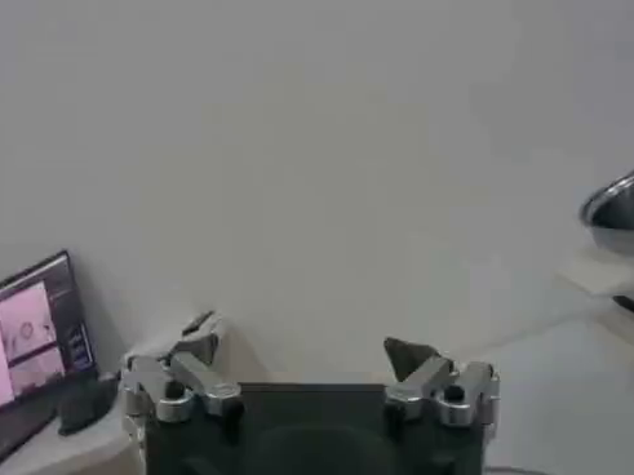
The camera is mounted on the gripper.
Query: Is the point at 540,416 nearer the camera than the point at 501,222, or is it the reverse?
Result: The point at 540,416
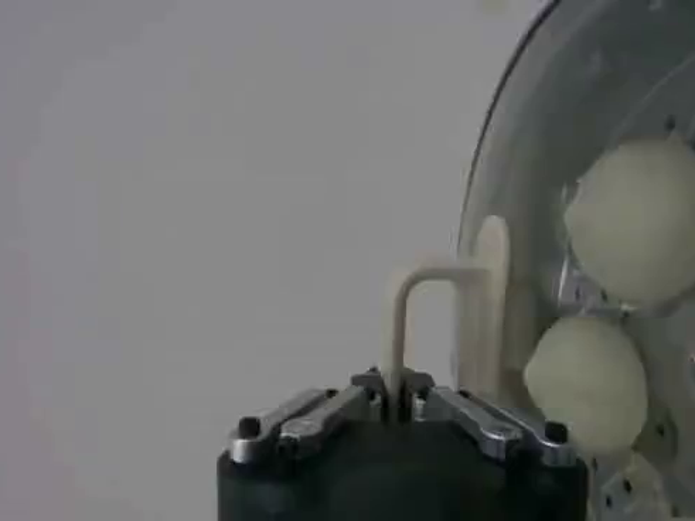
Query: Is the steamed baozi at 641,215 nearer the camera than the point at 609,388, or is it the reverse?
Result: The steamed baozi at 641,215
